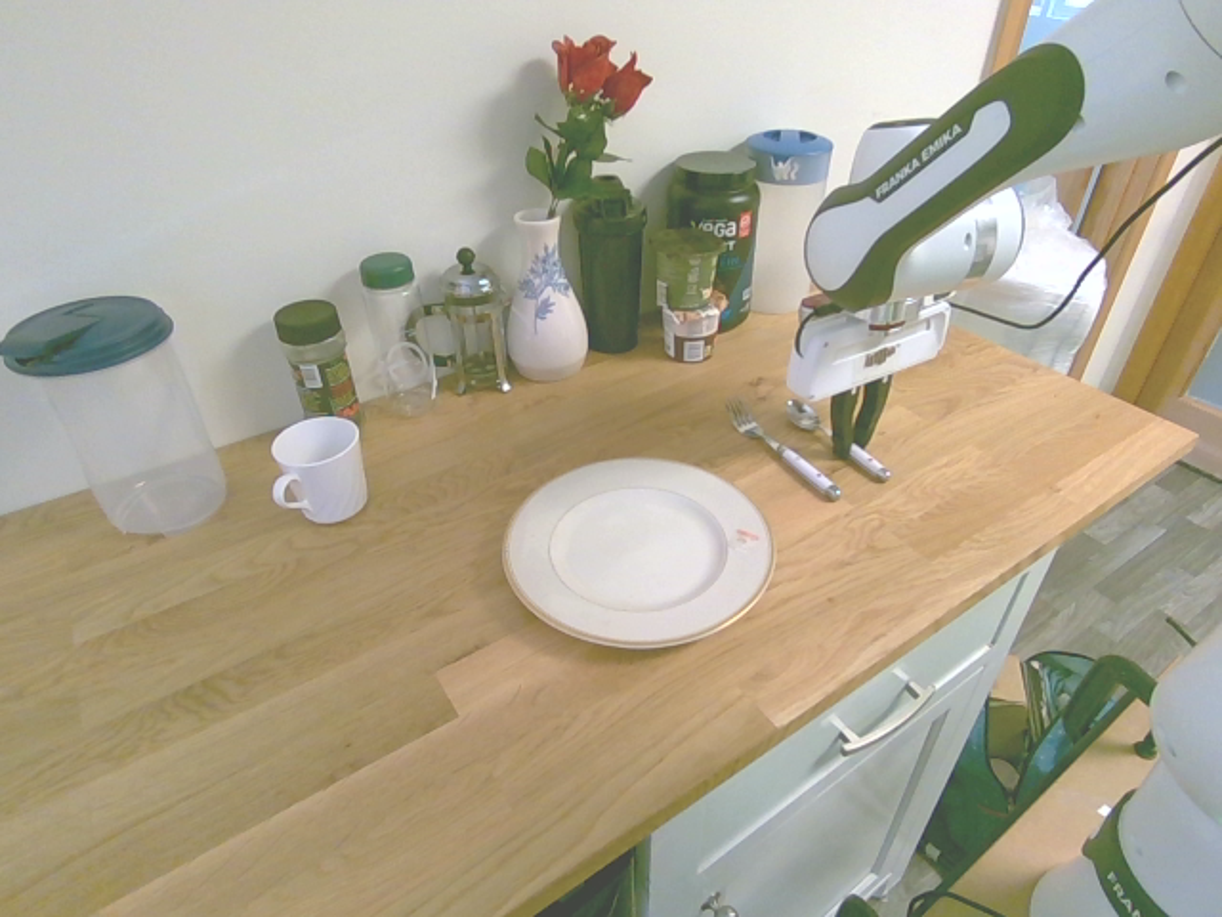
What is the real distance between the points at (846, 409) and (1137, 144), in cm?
39.5
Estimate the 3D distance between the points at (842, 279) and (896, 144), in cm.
15.1
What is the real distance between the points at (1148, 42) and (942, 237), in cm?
19.6
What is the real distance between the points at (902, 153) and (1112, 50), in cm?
13.4
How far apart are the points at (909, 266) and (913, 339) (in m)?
0.228
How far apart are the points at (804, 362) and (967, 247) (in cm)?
18.4
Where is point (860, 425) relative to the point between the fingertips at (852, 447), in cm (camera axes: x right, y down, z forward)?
0.8, -2.6, -0.3
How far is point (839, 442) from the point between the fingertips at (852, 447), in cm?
3.0
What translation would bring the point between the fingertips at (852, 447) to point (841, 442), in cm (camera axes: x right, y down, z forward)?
-2.0, -0.6, -2.4
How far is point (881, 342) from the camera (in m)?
0.766
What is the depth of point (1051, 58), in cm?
42.0
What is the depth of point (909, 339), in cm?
78.2
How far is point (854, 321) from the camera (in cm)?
73.3
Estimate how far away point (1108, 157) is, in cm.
44.1
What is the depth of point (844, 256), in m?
0.578
